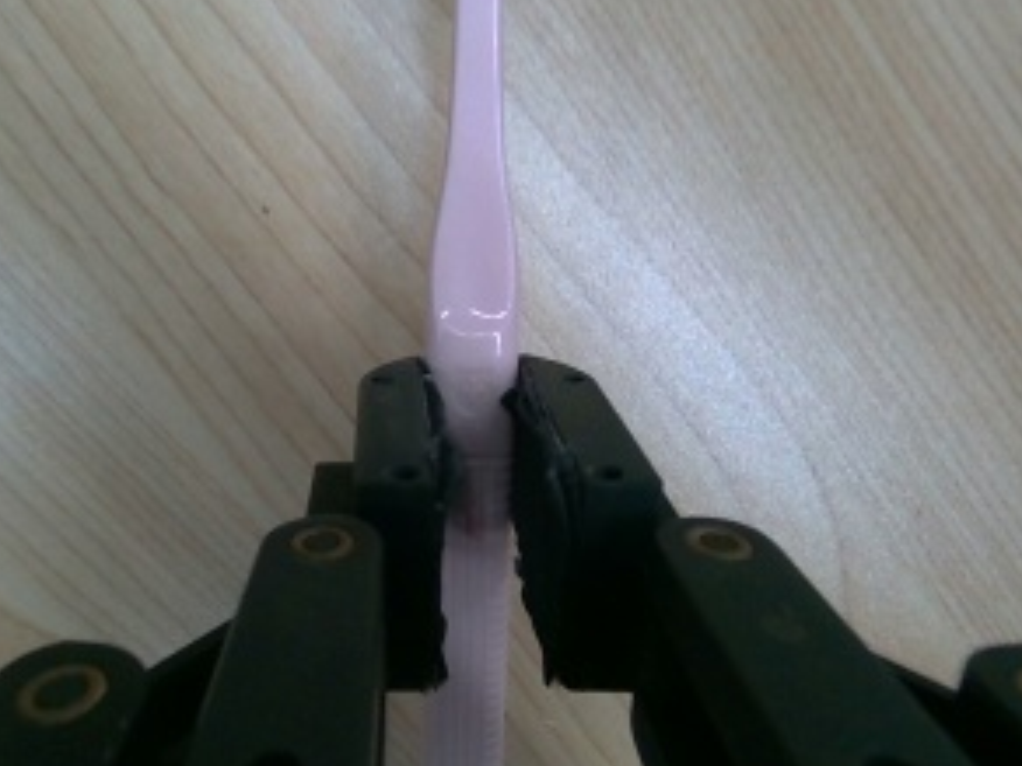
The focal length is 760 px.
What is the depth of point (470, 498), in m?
0.104
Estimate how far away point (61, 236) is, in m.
0.134
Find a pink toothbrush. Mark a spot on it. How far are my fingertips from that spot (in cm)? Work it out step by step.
Where the fingertips would meet: at (464, 421), depth ≈ 11.2 cm
Pink toothbrush: at (470, 288), depth ≈ 10.1 cm
Ahead = object depth - fingertip depth = 10.1 - 11.2 = -1.1 cm
Right of the fingertips ≈ 0.0 cm
Down from the fingertips ≈ -1.8 cm
Distance = √(ahead² + right² + down²) = √((-1.1)² + 0.0² + (-1.8)²) = 2.1 cm
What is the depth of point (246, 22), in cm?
13.0
